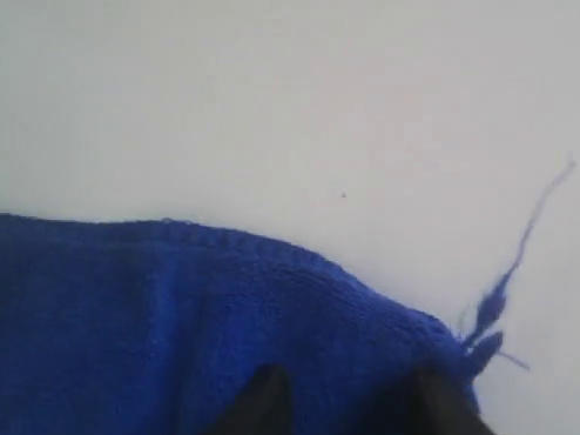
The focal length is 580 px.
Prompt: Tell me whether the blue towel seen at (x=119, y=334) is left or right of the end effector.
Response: left

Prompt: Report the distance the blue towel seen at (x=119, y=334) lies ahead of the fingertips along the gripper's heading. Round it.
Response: 2 cm

